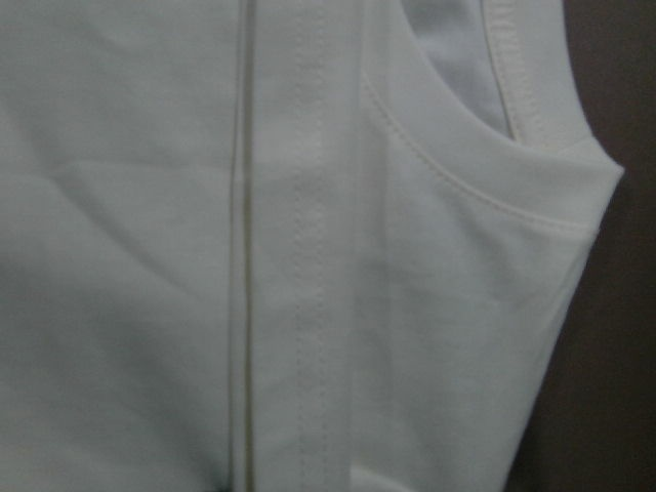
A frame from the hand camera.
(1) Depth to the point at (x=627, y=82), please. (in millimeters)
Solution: 164
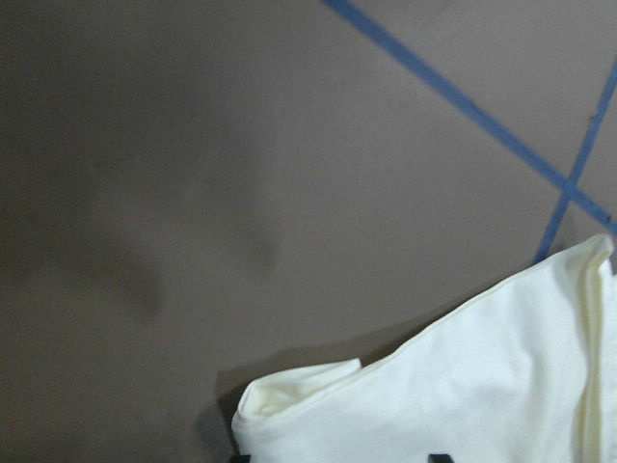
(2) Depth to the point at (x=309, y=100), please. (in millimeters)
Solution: 221
